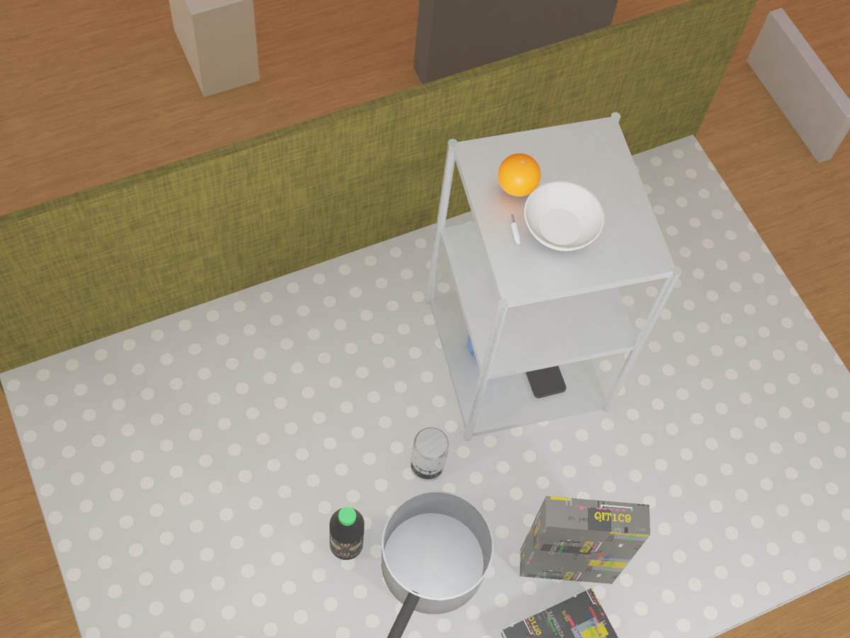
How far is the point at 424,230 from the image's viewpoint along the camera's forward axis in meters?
2.54

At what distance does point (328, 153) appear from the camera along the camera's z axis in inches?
84.92

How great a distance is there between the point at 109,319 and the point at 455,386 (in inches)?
27.30

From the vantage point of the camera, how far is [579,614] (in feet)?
7.06

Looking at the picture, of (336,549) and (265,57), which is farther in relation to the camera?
(265,57)

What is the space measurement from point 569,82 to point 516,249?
0.56m

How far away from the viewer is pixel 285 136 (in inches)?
81.09

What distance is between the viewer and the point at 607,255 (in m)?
1.89

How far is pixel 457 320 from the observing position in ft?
7.96

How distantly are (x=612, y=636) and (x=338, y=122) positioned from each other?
1.04m

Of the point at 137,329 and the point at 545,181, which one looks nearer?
the point at 545,181

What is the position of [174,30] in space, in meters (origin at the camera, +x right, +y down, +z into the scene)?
(-0.770, -0.885, 3.640)

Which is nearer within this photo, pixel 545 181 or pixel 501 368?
pixel 545 181

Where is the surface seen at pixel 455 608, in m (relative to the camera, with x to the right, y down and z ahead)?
(0.055, 0.527, 2.156)

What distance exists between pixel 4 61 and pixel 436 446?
211.9 centimetres

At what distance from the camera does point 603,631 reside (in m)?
2.14

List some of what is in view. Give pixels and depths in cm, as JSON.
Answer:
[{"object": "pot", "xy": [434, 554], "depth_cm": 221.0}, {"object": "bowl", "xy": [564, 215], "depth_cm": 191.8}]

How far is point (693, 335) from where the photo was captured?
247.0cm
